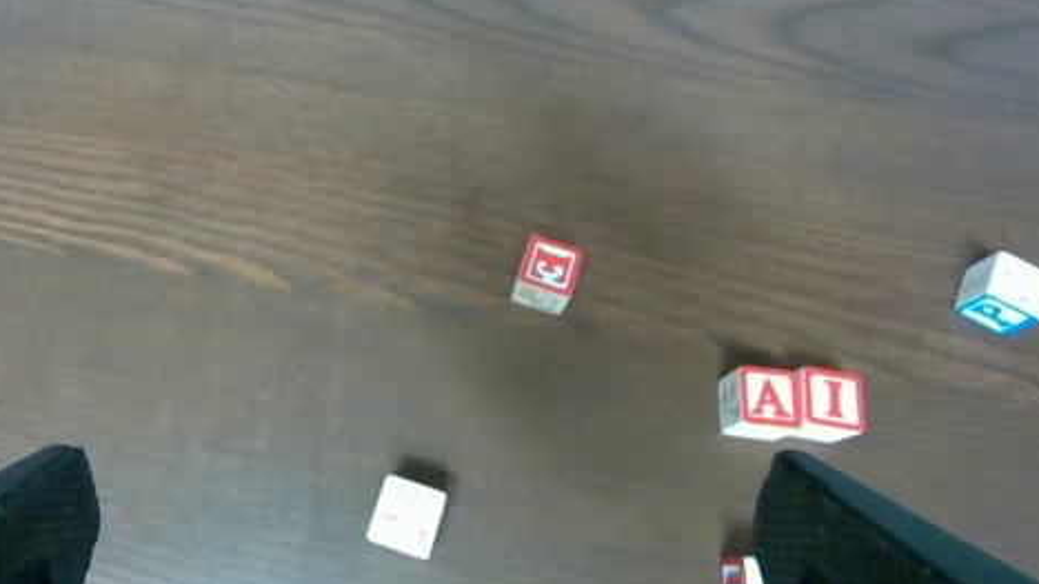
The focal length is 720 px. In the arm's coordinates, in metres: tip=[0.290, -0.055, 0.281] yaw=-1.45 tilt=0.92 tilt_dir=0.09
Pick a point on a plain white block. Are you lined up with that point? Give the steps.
Plain white block: pixel (402, 529)
Going straight down, the gripper lands at: (395, 561)
Offset right in the image ≈ 0.003 m
Offset up in the image ≈ 0.013 m
Image right, in the arm's axes = (cos(yaw), sin(yaw)) = (cos(-1.45), sin(-1.45)) = (0.121, -0.993)
Image up, in the arm's axes = (-sin(yaw), cos(yaw)) = (0.993, 0.121)
Move = offset right * image right + offset up * image up = 0.003 * (0.121, -0.993) + 0.013 * (0.993, 0.121) = (0.013, -0.001) m
Goal = tip + move = (0.290, -0.055) + (0.013, -0.001) = (0.303, -0.056) m
Distance to move = sqrt(0.013^2 + (-0.001)^2) = 0.013 m
Lined up (within 0.02 m)? 0.013 < 0.02, so yes
